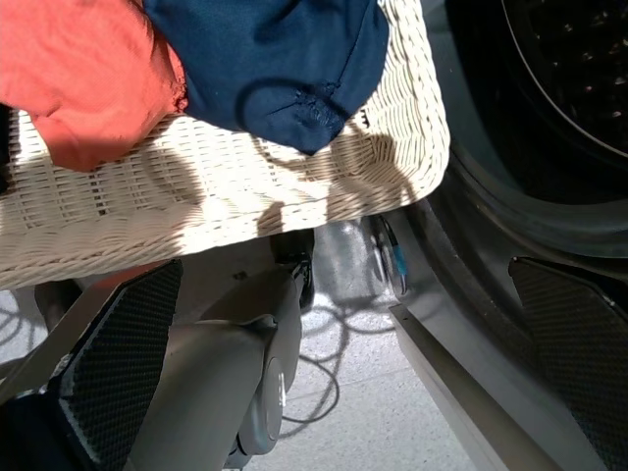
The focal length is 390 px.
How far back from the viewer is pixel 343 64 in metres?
0.262

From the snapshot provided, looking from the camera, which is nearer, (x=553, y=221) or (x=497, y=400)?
(x=553, y=221)

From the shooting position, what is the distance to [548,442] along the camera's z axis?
198 mm

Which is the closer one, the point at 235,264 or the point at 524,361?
the point at 524,361

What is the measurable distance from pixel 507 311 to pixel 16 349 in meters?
0.690

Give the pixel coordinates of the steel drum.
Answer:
(578,69)

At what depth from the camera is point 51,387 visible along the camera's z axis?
55 mm

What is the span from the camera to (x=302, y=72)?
0.251 metres

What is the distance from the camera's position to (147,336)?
8.4 cm

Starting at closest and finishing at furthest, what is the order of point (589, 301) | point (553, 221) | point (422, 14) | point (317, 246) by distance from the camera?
point (589, 301) < point (553, 221) < point (422, 14) < point (317, 246)

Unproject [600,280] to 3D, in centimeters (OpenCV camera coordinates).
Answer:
(5.7, 0.9, 7.5)

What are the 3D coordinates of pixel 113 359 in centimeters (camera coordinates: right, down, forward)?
(-3.7, 2.3, 7.1)

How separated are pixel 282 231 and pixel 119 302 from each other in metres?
0.175

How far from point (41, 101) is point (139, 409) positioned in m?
0.227

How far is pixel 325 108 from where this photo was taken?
0.275 meters

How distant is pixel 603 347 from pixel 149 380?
9.2 cm

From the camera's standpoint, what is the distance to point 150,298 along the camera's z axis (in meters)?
0.086

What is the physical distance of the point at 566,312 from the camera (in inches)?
3.17
